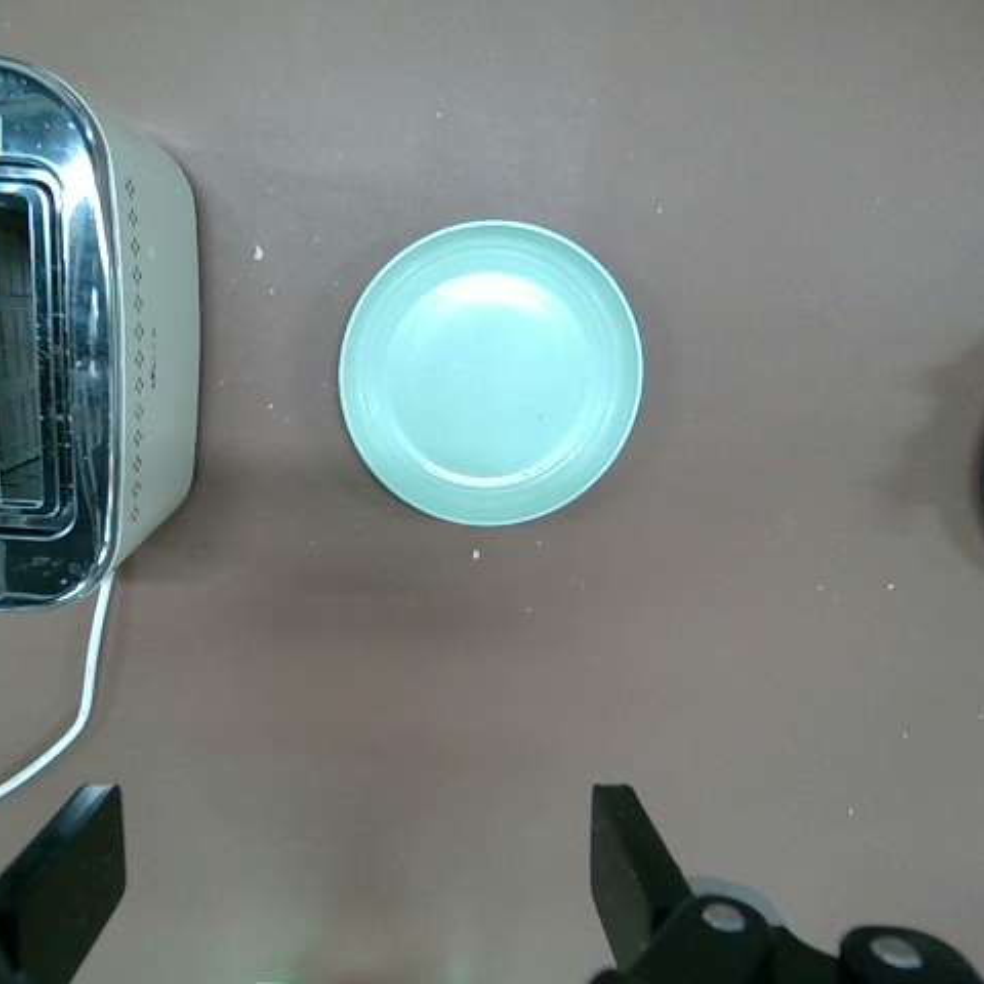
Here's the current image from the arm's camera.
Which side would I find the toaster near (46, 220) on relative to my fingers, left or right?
left
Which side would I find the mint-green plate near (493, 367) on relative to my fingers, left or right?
right
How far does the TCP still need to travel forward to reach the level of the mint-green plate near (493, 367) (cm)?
about 38.0 centimetres
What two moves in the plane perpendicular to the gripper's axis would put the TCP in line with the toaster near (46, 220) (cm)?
14.5 centimetres left; 16.6 centimetres up
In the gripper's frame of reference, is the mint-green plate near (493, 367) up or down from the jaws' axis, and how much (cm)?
11.8 centimetres up
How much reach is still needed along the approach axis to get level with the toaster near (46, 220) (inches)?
about 7.4 inches
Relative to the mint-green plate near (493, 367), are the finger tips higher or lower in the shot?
lower
